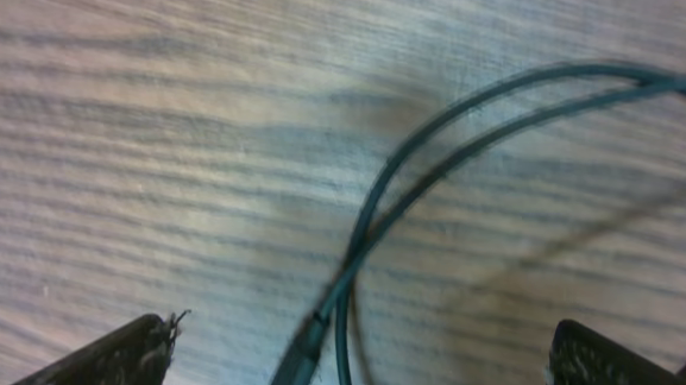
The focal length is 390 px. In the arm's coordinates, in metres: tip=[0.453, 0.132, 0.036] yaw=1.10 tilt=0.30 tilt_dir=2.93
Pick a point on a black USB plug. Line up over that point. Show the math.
Black USB plug: at (294, 374)
Spot straight below the gripper: (376, 280)
Error right in the picture ≈ -0.030 m
Error up in the picture ≈ -0.038 m
Picture right, in the arm's axes = (cos(yaw), sin(yaw)) = (cos(1.10), sin(1.10)) = (0.454, 0.891)
Picture up, in the arm's axes = (-sin(yaw), cos(yaw)) = (-0.891, 0.454)
Move = error right × picture right + error up × picture up = -0.030 × (0.454, 0.891) + (-0.038) × (-0.891, 0.454) = (0.020, -0.044) m
Target = tip + move = (0.453, 0.132) + (0.020, -0.044) = (0.473, 0.088) m
Distance to move = √(0.020² + (-0.044)²) = 0.048 m
Lined up before the move (within 0.02 m)? 0.048 ≥ 0.02, so no
